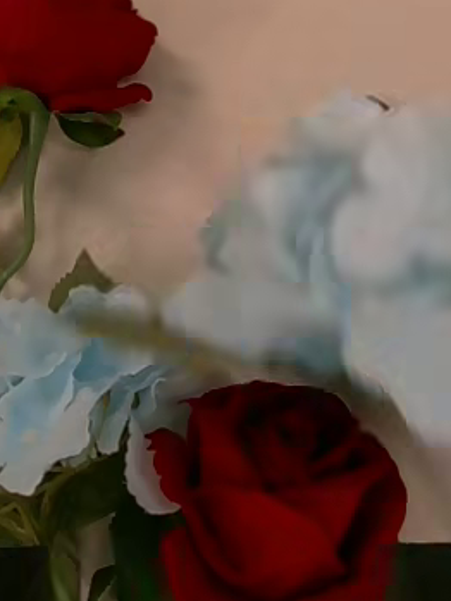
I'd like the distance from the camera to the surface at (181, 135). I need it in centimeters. Looks like 29.6 cm.
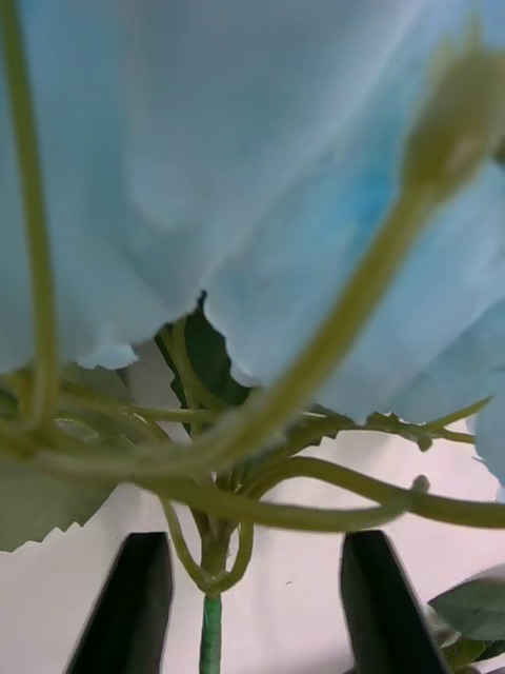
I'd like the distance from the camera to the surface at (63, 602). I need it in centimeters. Looks like 11.4 cm.
